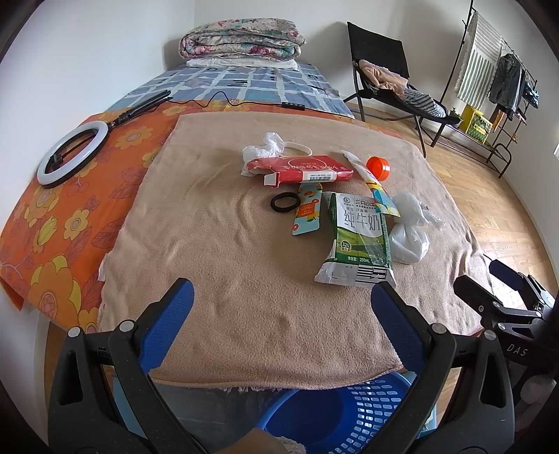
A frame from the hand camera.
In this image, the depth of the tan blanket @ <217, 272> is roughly 22 centimeters.
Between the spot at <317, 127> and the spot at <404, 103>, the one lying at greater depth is the spot at <404, 103>.
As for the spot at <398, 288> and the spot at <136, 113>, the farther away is the spot at <136, 113>.
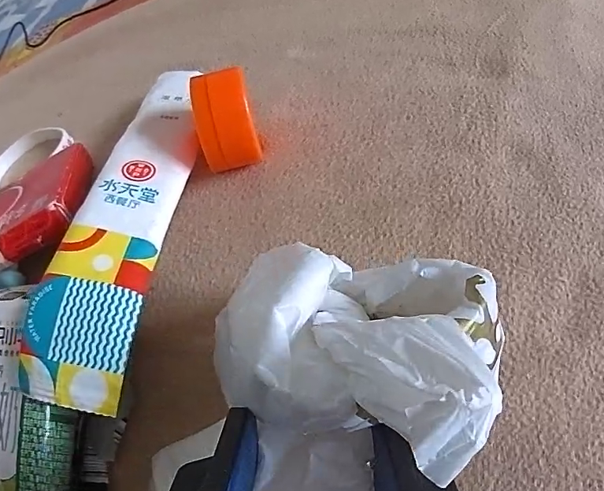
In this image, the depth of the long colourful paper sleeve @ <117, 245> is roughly 16 centimeters.
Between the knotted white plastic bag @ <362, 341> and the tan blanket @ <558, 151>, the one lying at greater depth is the tan blanket.
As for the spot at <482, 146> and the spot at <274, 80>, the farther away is the spot at <274, 80>.
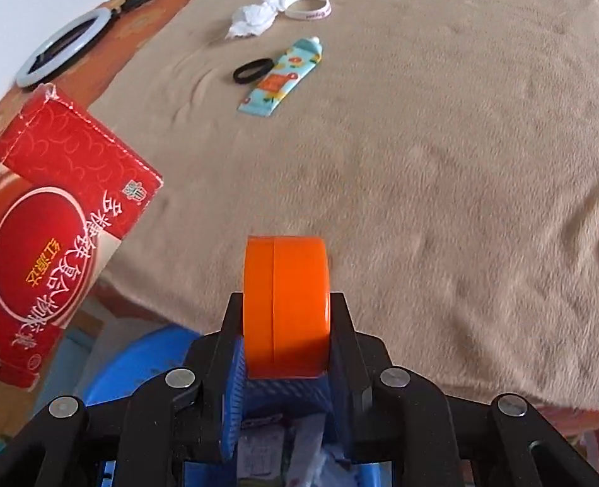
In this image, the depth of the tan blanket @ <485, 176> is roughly 22 centimeters.
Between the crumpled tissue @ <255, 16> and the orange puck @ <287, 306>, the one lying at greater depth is the crumpled tissue.
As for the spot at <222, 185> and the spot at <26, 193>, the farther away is the spot at <222, 185>.
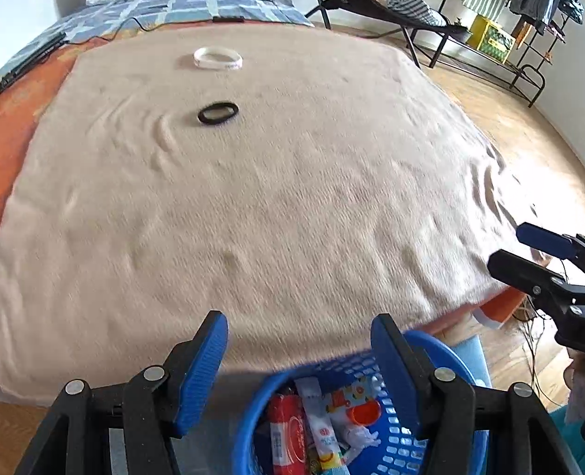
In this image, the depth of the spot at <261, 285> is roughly 18 centimeters.
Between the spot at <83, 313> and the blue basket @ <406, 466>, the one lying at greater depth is the blue basket @ <406, 466>.
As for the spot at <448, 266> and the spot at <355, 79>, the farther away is the spot at <355, 79>.
